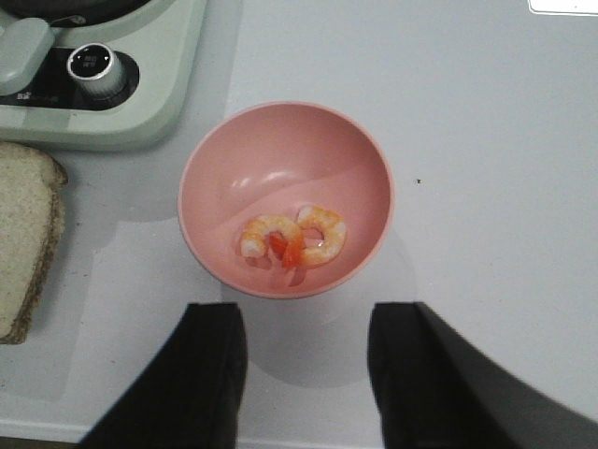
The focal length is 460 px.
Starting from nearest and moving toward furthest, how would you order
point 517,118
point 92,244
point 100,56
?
1. point 100,56
2. point 92,244
3. point 517,118

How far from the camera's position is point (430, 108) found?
378 millimetres

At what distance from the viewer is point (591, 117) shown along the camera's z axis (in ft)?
1.211

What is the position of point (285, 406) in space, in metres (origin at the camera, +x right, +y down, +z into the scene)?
(-0.007, 0.123, 0.296)

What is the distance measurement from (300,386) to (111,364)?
12.7 cm

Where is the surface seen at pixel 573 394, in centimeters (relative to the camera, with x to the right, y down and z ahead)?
(17.5, 11.4, 29.3)

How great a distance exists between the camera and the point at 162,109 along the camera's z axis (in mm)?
318

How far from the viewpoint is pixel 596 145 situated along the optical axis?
0.359 meters

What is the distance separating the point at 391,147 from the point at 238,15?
19.0 cm

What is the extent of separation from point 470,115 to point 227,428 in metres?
0.346

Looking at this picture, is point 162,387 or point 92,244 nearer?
point 162,387

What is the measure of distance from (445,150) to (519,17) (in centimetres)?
15.6

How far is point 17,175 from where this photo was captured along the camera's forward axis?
32.6 centimetres

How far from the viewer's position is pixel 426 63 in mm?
396

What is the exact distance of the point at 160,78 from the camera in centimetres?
32.5

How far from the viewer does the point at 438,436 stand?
0.073m

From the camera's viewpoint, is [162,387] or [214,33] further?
[214,33]

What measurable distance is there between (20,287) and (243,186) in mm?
157

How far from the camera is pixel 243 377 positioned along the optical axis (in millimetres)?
108

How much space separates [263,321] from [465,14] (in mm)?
321

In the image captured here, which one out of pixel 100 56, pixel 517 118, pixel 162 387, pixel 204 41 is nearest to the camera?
pixel 162 387

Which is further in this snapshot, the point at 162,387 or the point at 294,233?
the point at 294,233

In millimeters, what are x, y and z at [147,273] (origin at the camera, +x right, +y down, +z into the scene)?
(-108, 43, 334)
